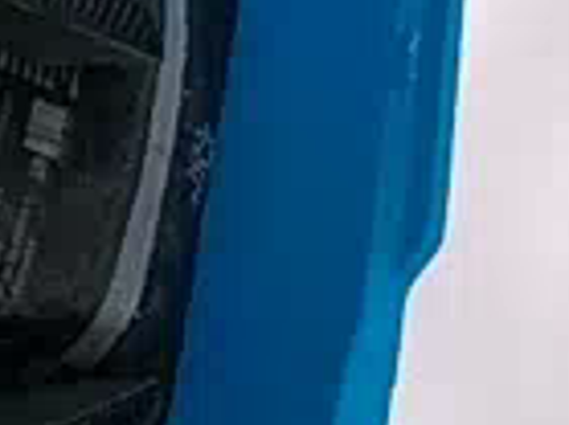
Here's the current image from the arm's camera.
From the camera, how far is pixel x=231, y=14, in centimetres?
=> approx. 25 cm
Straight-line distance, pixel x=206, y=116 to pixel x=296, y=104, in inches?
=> approx. 1 in
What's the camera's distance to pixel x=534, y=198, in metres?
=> approx. 0.36 m
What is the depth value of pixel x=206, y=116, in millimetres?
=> approx. 230 mm
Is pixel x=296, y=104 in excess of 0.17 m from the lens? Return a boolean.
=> true
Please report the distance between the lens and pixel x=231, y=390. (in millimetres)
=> approx. 205 mm
